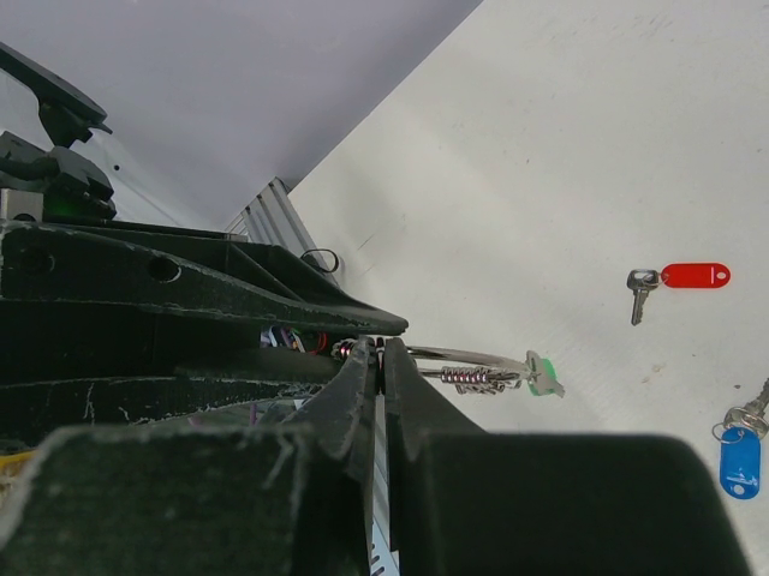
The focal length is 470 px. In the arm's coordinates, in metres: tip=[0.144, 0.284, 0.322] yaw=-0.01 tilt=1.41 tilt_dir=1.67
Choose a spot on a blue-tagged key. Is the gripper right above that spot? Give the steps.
Blue-tagged key: pixel (740, 444)
Where the gripper would land: (586, 465)
Gap right in the picture ~ 0.107 m
Gap up in the picture ~ 0.006 m
Picture right, in the arm's axes = (cos(yaw), sin(yaw)) = (cos(-0.01), sin(-0.01)) = (1.000, -0.010)
Picture up, in the arm's axes = (-sin(yaw), cos(yaw)) = (0.010, 1.000)
Move = gap right * picture right + gap up * picture up = 0.107 * (1.000, -0.010) + 0.006 * (0.010, 1.000) = (0.107, 0.005) m
New position = tip + move = (0.144, 0.284) + (0.107, 0.005) = (0.251, 0.289) m
Length of the move = sqrt(0.107**2 + 0.005**2) = 0.107 m
Lined up (within 0.02 m)? 0.107 >= 0.02, so no
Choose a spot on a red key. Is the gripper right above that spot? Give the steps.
Red key: pixel (685, 275)
Where the gripper would land: (586, 465)
Gap right in the picture ~ 0.109 m
Gap up in the picture ~ 0.145 m
Picture right, in the arm's axes = (cos(yaw), sin(yaw)) = (cos(-0.01), sin(-0.01)) = (1.000, -0.010)
Picture up, in the arm's axes = (-sin(yaw), cos(yaw)) = (0.010, 1.000)
Move = gap right * picture right + gap up * picture up = 0.109 * (1.000, -0.010) + 0.145 * (0.010, 1.000) = (0.110, 0.144) m
New position = tip + move = (0.144, 0.284) + (0.110, 0.144) = (0.254, 0.428) m
Length of the move = sqrt(0.110**2 + 0.144**2) = 0.181 m
Lined up (within 0.02 m)? 0.181 >= 0.02, so no
